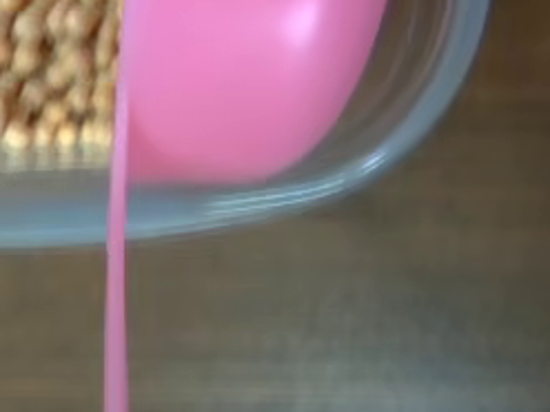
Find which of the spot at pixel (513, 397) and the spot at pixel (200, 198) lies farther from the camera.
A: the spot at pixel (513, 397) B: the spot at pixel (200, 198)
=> A
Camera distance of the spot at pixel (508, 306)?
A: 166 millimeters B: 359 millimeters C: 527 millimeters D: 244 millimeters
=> D
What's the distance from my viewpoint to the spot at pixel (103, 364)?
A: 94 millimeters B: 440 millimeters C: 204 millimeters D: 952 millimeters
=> C
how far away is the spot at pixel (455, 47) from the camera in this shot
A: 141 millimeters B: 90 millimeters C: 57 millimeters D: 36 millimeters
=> A
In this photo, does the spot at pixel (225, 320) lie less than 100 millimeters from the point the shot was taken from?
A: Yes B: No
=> B
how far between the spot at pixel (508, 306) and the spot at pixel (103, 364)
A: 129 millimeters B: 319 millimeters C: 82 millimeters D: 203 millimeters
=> A
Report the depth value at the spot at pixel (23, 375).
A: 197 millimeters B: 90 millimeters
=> A
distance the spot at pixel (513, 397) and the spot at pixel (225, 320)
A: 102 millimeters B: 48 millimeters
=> A
